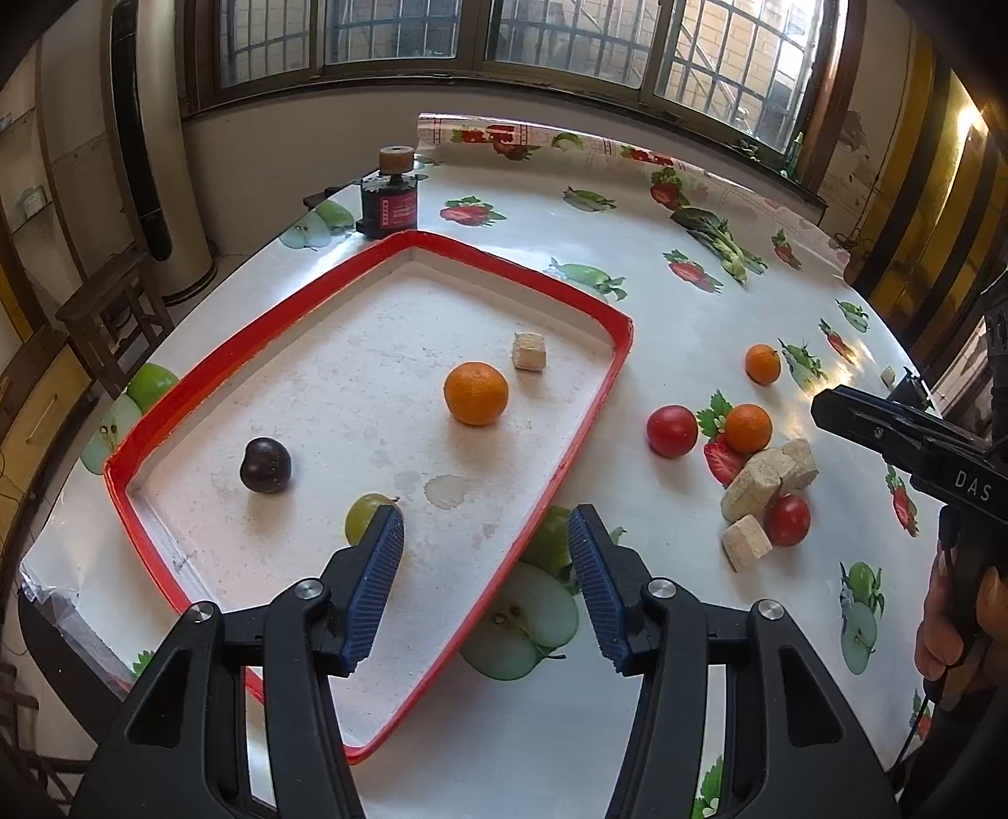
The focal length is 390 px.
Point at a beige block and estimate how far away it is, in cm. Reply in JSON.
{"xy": [527, 350], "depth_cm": 23.4}
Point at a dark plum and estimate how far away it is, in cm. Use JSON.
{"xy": [264, 465], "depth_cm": 16.5}
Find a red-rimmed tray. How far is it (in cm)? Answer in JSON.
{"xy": [552, 420], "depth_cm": 22.9}
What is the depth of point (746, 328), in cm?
33.2
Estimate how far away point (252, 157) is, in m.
1.210
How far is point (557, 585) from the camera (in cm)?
17.0
